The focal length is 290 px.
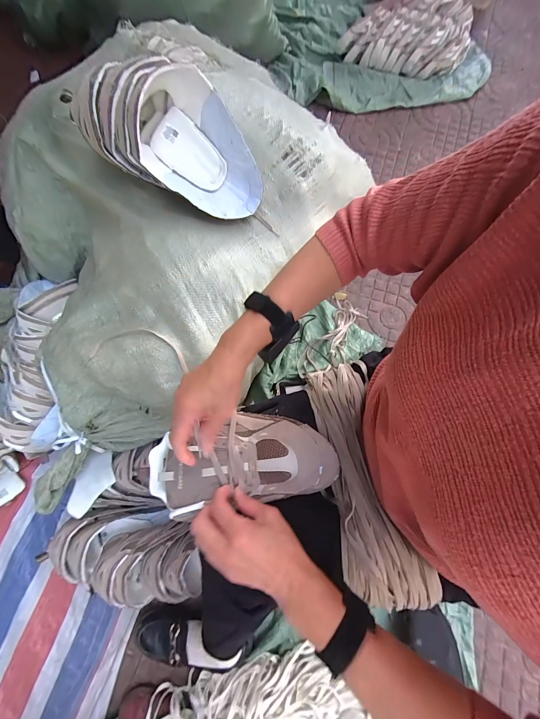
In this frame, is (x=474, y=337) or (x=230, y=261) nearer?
(x=474, y=337)

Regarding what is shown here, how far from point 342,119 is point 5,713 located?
6.553ft

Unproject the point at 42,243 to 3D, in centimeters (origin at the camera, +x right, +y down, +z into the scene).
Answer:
(-58.5, -29.8, 73.3)

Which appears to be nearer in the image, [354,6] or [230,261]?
[230,261]

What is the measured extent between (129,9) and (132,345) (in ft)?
3.421

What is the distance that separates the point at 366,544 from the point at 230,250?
0.534 metres

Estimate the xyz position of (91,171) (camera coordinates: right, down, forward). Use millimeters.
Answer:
(-346, -364, 553)

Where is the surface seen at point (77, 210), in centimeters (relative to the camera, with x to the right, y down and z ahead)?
(-48.0, -37.3, 71.2)

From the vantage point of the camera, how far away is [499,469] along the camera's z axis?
184mm

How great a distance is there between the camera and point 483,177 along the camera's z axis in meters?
0.200

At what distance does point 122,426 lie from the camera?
1.867 ft

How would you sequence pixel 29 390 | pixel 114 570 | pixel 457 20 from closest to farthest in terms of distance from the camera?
pixel 114 570, pixel 29 390, pixel 457 20

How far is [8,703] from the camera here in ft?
2.000

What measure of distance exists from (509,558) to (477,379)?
11.1cm

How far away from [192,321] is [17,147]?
1.837 ft

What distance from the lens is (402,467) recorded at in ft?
0.886

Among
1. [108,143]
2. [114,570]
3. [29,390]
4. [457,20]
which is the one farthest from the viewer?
[457,20]

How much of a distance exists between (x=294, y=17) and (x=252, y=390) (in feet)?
4.968

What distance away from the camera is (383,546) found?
0.364m

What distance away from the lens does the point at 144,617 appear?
0.636 metres

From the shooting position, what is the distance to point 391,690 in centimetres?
23.1

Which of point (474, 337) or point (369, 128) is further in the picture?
point (369, 128)

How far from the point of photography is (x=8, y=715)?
602mm
